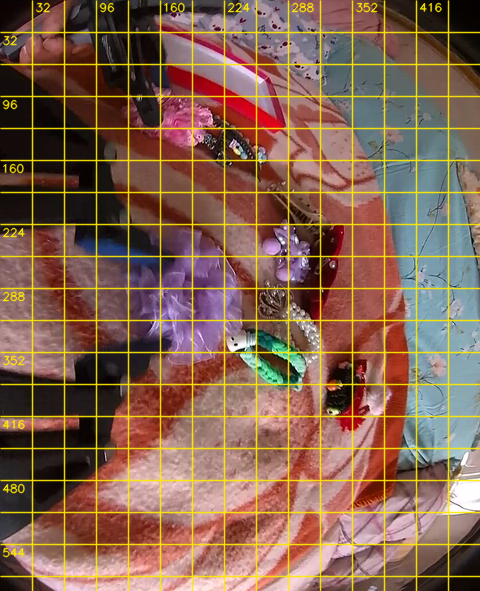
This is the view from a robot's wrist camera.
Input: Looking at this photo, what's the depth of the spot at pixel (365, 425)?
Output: I'd estimate 0.291 meters.
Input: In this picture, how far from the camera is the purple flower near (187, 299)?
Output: Looks like 0.120 meters.
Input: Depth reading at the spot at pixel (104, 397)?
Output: Depth: 0.065 meters.
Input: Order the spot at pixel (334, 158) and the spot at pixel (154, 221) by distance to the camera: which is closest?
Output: It looks like the spot at pixel (154, 221) is nearer.
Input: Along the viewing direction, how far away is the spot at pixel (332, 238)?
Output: Its depth is about 0.240 meters.
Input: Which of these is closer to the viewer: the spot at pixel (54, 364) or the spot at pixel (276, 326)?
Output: The spot at pixel (54, 364), it seems.
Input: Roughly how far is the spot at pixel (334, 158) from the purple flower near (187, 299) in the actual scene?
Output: Somewhere around 0.491 meters.
